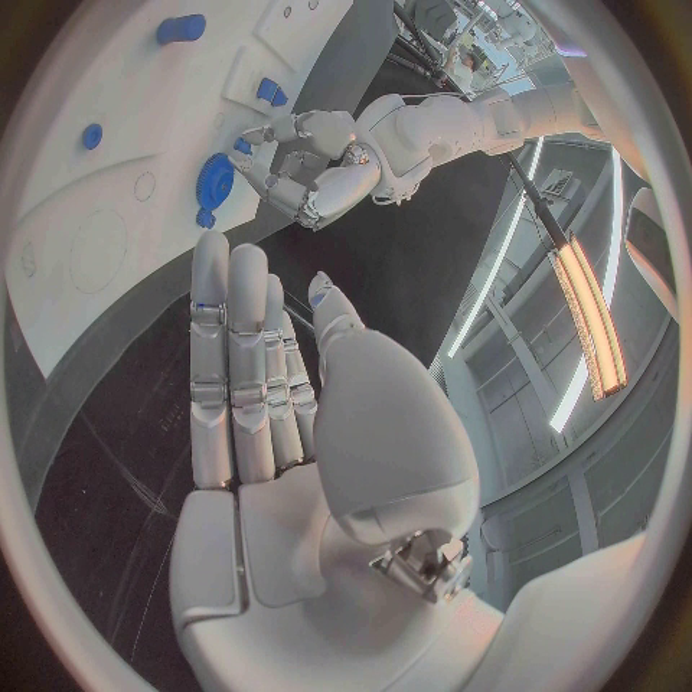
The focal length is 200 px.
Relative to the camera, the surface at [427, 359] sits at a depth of 1.151 m.
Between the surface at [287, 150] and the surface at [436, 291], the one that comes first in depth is the surface at [287, 150].
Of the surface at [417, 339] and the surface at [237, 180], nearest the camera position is the surface at [237, 180].
